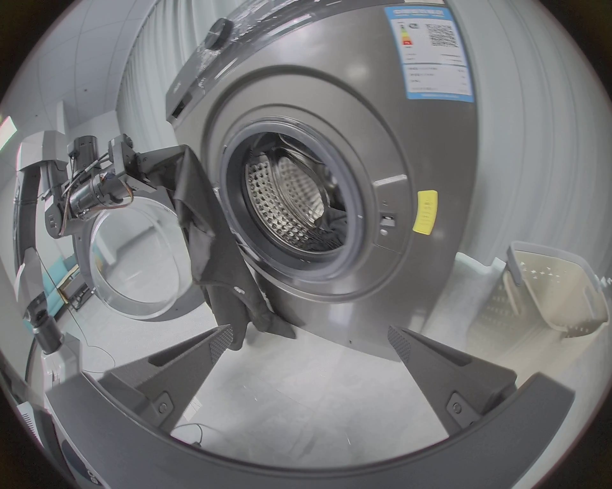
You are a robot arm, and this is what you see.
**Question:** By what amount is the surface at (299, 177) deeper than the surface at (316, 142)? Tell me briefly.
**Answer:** Depth difference is 36.9 centimetres.

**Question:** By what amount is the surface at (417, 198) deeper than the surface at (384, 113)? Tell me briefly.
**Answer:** Depth difference is 3.3 centimetres.

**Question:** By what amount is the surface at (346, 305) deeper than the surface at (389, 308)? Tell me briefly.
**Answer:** Depth difference is 6.4 centimetres.

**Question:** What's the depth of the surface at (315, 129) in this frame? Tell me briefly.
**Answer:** Around 18.6 centimetres.

